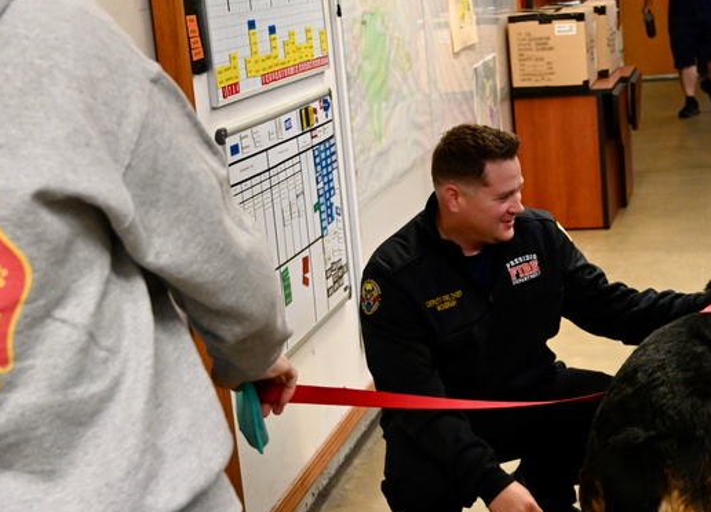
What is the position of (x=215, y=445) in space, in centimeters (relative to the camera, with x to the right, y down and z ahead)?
(-12, 16, 105)

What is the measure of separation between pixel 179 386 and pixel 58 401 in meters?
0.12

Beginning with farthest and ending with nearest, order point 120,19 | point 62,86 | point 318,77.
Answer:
1. point 318,77
2. point 120,19
3. point 62,86

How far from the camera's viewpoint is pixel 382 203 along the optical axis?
4.01 m

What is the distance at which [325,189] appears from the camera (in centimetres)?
336

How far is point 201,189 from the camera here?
1008 mm

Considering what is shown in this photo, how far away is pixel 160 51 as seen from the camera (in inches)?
98.5

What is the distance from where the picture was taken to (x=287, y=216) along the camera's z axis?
3054 millimetres

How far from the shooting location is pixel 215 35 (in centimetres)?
267

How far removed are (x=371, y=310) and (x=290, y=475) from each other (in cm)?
62

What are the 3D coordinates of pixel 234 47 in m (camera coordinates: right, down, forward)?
(-0.28, -0.48, 2.77)

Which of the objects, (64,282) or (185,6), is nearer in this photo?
(64,282)

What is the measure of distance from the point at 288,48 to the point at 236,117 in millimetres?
374

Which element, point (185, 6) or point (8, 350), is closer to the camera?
point (8, 350)

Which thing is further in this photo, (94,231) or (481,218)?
(481,218)

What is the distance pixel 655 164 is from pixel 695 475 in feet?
20.4

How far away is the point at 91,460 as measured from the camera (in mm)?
968

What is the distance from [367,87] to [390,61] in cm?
31

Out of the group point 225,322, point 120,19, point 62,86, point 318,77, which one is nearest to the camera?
point 62,86

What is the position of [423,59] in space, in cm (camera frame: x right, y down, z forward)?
(26, -74, 451)

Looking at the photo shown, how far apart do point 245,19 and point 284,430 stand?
3.41ft

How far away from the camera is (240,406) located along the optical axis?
1385mm

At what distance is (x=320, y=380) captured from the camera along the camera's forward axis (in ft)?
11.2
